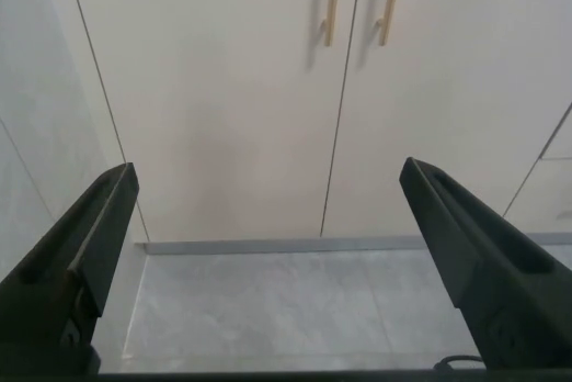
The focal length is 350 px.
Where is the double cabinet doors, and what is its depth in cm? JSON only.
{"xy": [355, 108], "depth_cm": 64.0}
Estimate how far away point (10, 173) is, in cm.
41.7
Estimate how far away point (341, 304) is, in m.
0.837
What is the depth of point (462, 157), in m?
0.721
